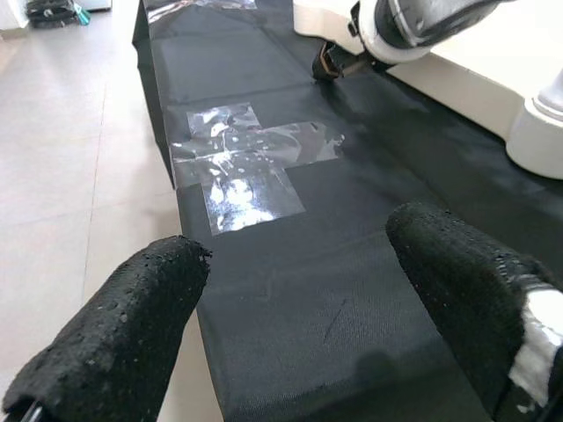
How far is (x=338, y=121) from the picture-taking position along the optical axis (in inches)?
11.52

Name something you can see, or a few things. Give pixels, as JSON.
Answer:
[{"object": "clear plastic sheets", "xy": [246, 157]}]

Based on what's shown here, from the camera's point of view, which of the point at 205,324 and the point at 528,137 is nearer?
the point at 205,324

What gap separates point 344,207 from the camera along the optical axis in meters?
0.21

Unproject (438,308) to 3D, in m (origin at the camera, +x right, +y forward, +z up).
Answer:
(0.035, 0.081, -0.022)

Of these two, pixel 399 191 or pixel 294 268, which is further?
pixel 399 191

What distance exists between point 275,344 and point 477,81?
245 mm

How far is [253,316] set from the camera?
6.34 inches

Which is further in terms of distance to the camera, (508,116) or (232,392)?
(508,116)

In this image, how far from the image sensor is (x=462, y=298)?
0.232 feet

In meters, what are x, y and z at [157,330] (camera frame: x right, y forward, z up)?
(-0.025, 0.073, -0.025)

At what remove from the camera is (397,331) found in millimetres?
155

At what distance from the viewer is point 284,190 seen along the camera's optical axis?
0.23 m

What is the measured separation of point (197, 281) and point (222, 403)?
64mm

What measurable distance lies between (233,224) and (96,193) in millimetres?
1226

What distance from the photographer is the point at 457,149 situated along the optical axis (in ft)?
0.85

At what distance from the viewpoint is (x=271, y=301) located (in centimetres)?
16.7

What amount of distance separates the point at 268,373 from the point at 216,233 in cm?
8.4
